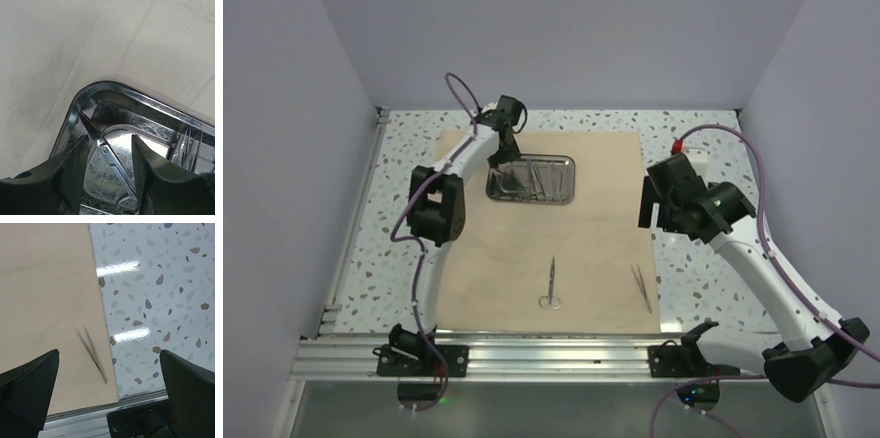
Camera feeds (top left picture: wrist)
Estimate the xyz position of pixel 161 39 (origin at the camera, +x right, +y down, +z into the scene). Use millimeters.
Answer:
(47, -59, 148)

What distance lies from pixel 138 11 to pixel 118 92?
0.07m

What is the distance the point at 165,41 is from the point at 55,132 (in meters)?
0.13

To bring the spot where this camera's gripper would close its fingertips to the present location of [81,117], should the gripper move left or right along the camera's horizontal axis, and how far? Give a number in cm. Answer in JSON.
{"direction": "left", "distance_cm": 2.6}

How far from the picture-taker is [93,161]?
17.7cm

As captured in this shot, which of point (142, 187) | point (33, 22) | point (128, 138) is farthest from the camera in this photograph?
point (128, 138)

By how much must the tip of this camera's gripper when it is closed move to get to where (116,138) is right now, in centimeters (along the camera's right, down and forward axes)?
(0.6, 0.5, 2.2)

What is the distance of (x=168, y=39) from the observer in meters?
0.15

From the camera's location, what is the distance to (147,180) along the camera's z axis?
0.233 ft

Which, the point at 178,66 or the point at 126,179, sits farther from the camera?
the point at 126,179

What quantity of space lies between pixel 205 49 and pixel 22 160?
0.671 ft

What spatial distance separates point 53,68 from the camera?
0.15 meters

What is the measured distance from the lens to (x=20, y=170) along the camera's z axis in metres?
0.18

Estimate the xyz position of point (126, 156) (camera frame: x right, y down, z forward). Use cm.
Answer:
(2.0, 4.9, 17.5)

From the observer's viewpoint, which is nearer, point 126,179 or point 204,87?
point 204,87

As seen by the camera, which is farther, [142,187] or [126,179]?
[126,179]

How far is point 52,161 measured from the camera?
0.09 m

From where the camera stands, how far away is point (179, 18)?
14.4 cm

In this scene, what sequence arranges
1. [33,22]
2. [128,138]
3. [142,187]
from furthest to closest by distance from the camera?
1. [128,138]
2. [33,22]
3. [142,187]

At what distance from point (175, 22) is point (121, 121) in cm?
9.8

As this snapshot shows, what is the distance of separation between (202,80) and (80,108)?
0.379ft

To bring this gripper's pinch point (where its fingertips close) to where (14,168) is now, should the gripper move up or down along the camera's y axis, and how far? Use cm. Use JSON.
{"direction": "down", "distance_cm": 3.7}

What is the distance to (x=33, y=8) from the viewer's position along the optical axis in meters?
0.14

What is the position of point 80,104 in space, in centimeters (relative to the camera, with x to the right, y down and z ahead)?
(-2.5, -0.3, 15.9)

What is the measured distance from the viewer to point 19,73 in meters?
0.16

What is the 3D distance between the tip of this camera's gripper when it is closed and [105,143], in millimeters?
24
